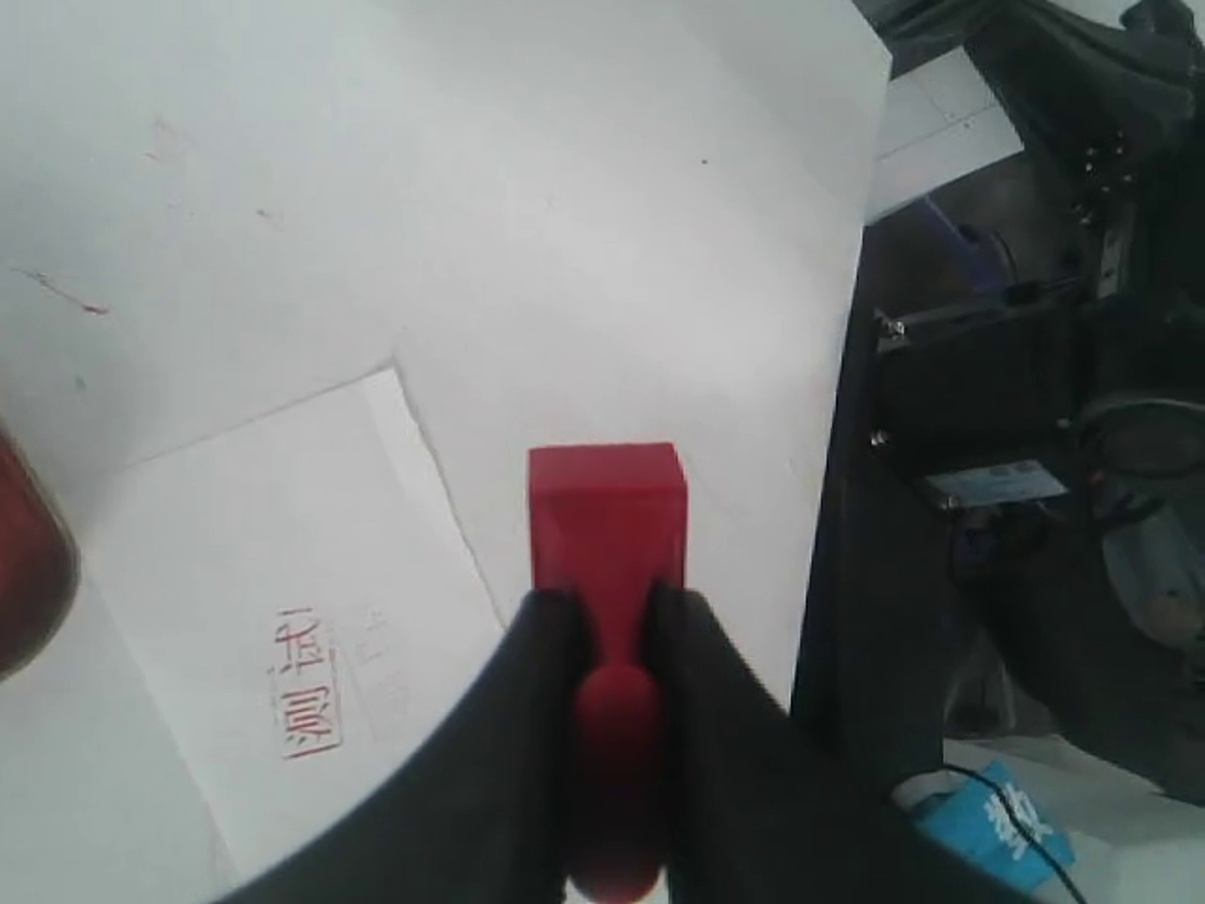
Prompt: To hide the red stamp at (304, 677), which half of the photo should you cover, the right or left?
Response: left

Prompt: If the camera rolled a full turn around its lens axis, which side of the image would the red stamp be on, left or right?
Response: left

